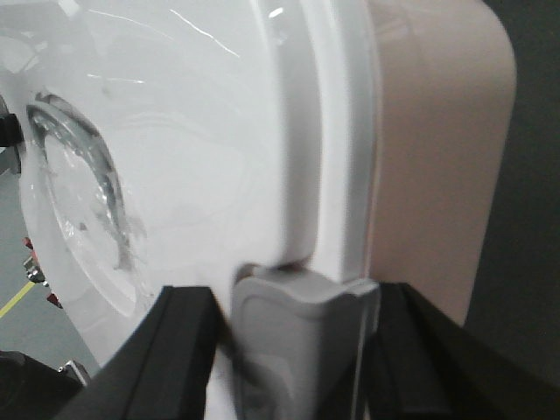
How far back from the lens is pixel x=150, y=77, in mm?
I'd say 115 millimeters.
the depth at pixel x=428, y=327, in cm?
Roughly 8.9 centimeters.
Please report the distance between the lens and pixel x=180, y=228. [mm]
That's 129 millimeters.
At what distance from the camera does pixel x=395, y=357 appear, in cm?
Estimated at 8.3 centimeters.
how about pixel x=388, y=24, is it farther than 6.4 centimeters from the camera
yes
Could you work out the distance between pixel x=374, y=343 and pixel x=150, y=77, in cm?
Best guess: 8.6 centimeters.
